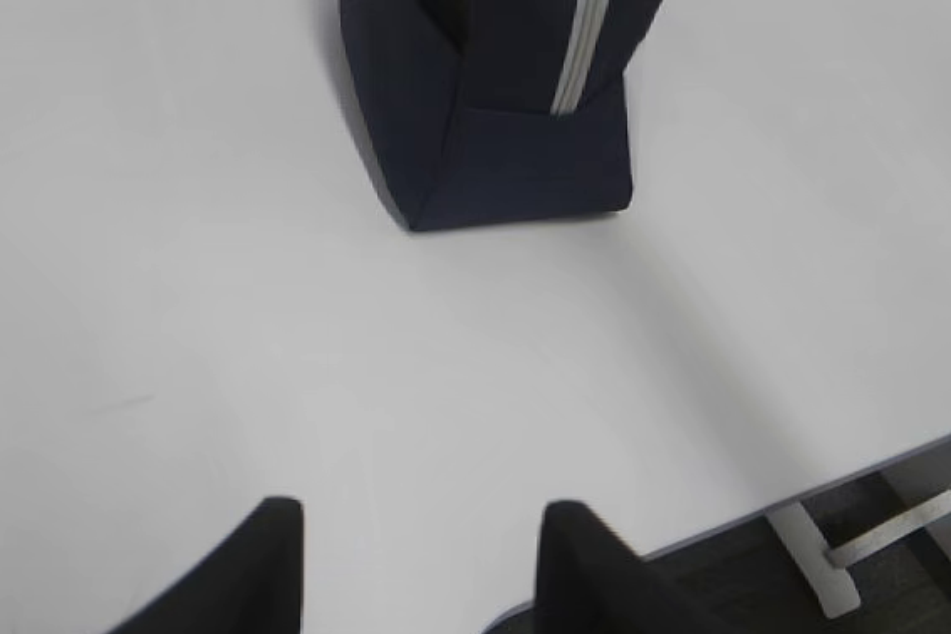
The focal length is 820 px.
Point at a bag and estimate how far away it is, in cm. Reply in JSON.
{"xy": [490, 99], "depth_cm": 39.8}
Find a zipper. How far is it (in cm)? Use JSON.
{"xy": [587, 42], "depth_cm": 37.8}
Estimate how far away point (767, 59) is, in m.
0.590
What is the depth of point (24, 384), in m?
0.405
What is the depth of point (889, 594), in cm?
113.7
